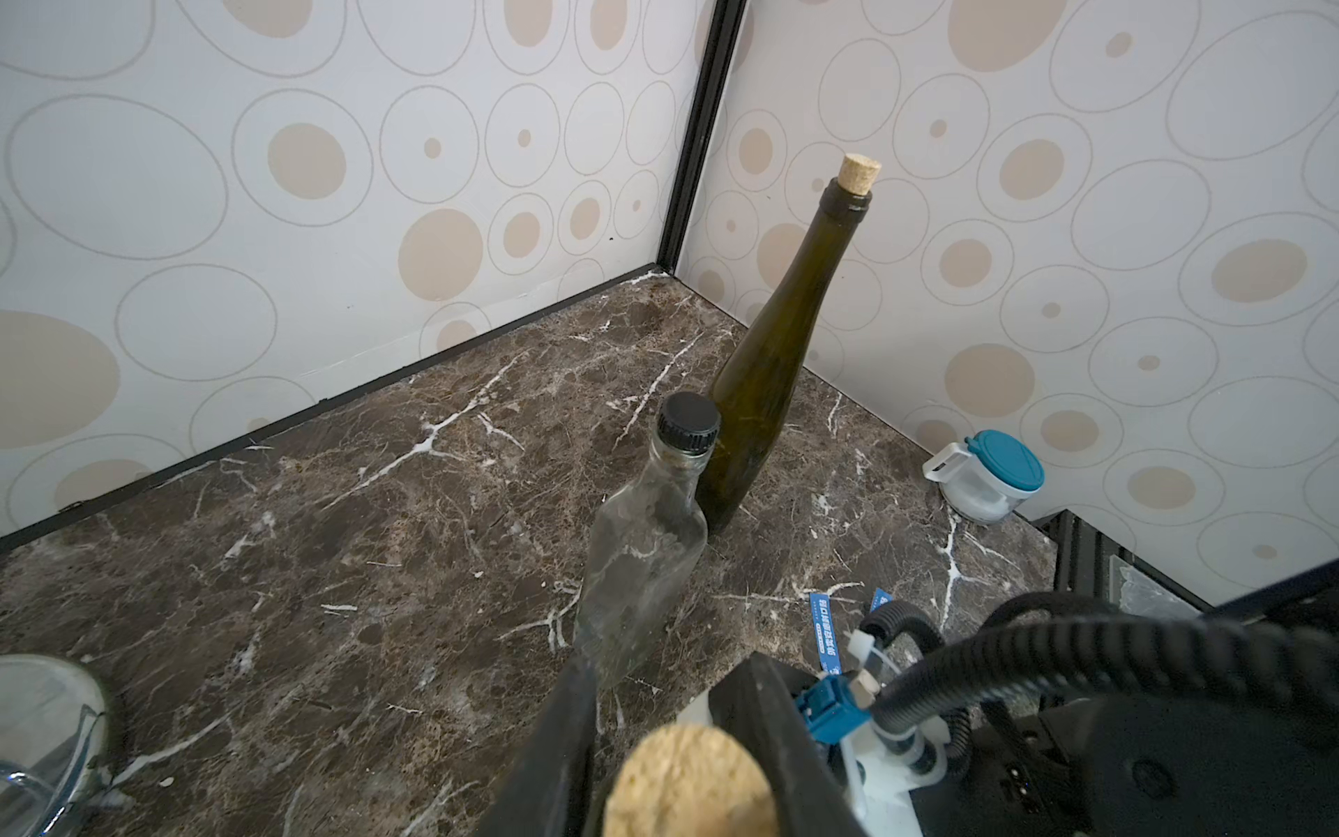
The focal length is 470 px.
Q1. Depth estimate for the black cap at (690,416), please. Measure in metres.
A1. It's 0.210m away.

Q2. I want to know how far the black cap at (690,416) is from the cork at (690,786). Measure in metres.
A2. Around 0.154m.

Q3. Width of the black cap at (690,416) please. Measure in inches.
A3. Probably around 1.1in.

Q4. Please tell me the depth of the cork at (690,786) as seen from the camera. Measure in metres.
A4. Roughly 0.063m.

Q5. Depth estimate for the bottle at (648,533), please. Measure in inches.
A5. Looks like 9.9in.

